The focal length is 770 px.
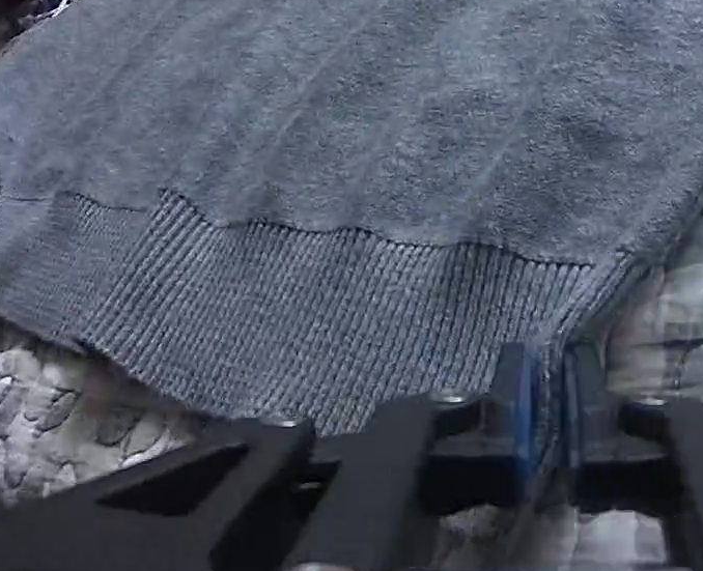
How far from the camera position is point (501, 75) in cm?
22.3

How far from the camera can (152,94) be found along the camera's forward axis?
33.8cm

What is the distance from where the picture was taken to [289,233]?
0.23m

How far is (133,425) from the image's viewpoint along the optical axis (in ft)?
0.73

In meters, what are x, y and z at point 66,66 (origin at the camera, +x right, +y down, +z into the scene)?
(-0.169, -0.117, 0.412)

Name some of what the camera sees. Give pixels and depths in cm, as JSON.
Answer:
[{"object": "grey sweater", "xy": [439, 29], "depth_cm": 25.6}]

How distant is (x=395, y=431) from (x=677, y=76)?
14.7 centimetres

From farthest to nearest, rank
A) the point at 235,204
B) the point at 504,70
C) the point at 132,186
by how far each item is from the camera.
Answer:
1. the point at 132,186
2. the point at 235,204
3. the point at 504,70

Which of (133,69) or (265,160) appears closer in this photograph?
(265,160)

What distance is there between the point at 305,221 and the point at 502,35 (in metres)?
0.09

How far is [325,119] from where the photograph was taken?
0.835ft

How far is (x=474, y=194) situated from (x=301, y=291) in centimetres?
5.4

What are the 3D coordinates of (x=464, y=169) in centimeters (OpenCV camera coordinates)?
(3.0, -3.1, 20.5)

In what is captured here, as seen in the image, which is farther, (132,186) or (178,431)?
(132,186)

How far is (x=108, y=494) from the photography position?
80mm

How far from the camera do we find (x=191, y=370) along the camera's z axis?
8.30 inches

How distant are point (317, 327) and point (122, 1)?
334 mm

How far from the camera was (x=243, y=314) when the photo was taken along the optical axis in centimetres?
21.7
